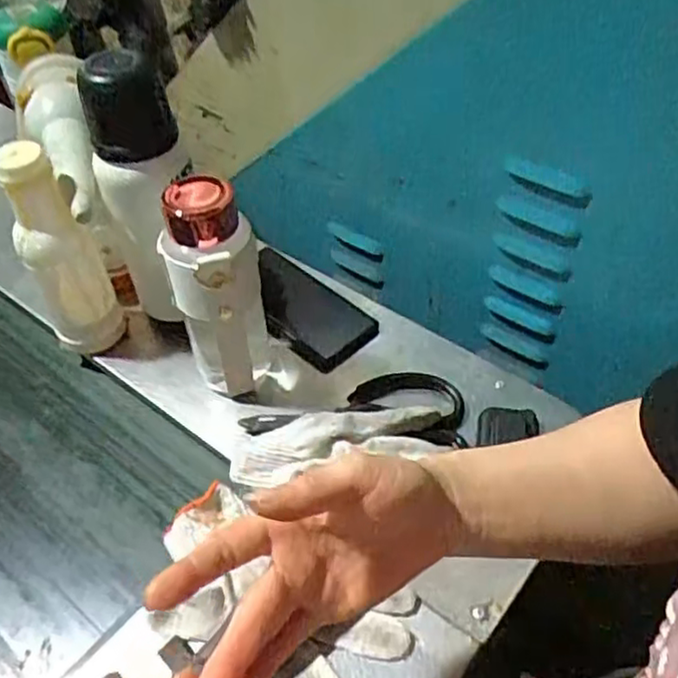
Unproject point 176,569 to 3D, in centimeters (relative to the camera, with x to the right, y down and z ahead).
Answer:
(-7.6, 10.7, 32.3)

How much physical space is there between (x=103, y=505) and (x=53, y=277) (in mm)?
199

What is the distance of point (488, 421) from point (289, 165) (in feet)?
1.12

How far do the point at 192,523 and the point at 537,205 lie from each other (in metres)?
0.37

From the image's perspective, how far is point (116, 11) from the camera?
104.7 centimetres

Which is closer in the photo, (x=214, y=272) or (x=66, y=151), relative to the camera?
(x=214, y=272)

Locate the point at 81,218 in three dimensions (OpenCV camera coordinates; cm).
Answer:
(-21.1, -9.9, 56.9)

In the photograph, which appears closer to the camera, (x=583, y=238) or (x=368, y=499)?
(x=368, y=499)

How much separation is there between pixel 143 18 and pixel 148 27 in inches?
0.56

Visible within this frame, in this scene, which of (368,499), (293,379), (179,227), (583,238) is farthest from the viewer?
(293,379)

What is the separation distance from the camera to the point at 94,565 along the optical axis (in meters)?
0.55

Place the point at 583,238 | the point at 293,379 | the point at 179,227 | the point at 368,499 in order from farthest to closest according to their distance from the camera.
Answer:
the point at 293,379 > the point at 583,238 > the point at 179,227 > the point at 368,499

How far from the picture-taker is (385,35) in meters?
0.60

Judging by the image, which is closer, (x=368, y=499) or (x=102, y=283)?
(x=368, y=499)

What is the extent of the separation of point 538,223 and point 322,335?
0.24m

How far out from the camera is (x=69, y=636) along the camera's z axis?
51.0cm

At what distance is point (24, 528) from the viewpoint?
576mm

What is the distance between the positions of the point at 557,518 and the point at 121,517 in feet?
1.18

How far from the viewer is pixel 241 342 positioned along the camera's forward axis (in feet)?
1.91

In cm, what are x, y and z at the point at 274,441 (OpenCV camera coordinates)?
(-5.1, 8.2, 55.3)

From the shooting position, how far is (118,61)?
20.21 inches

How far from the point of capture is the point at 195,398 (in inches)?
24.50

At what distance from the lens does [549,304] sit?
634 mm
